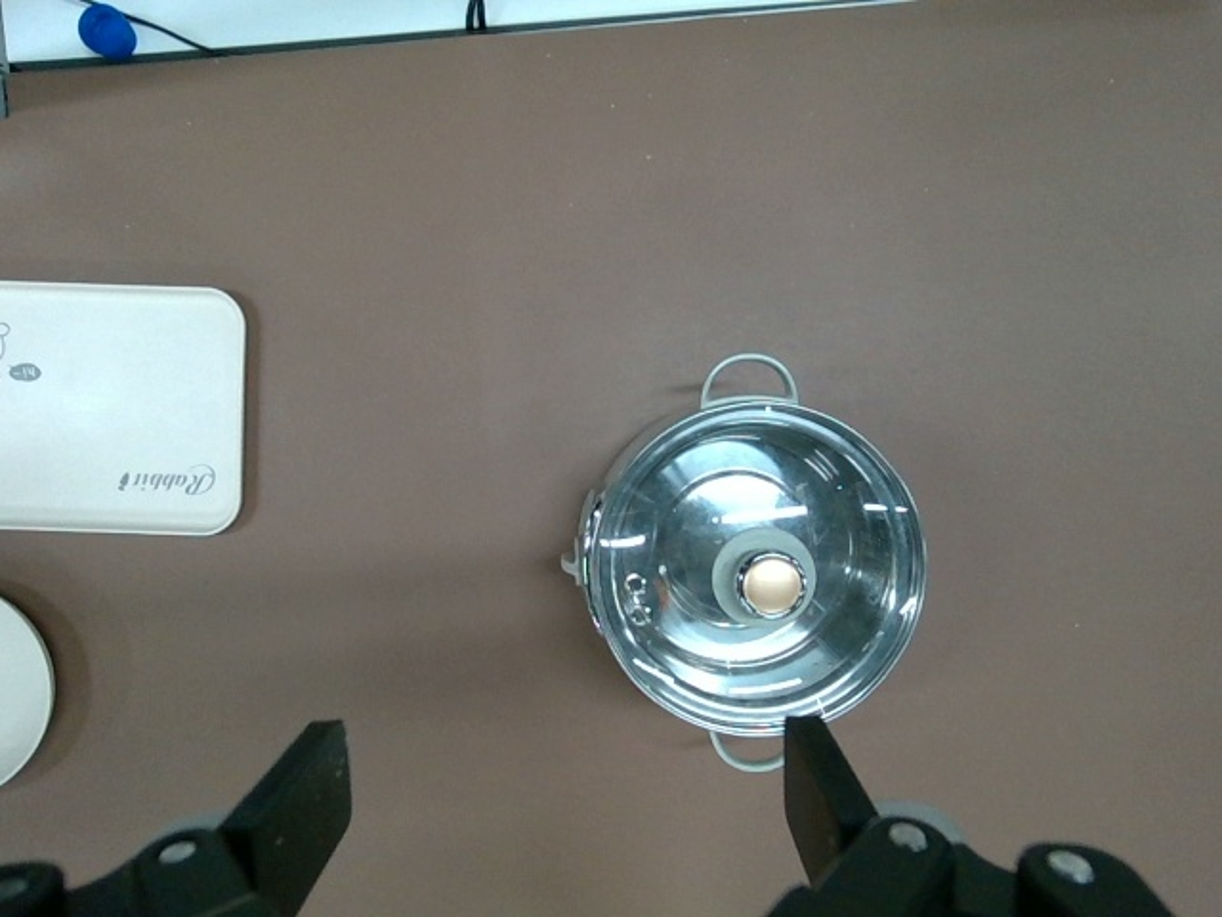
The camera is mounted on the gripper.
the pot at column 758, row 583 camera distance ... 487 mm
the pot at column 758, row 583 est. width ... 253 mm
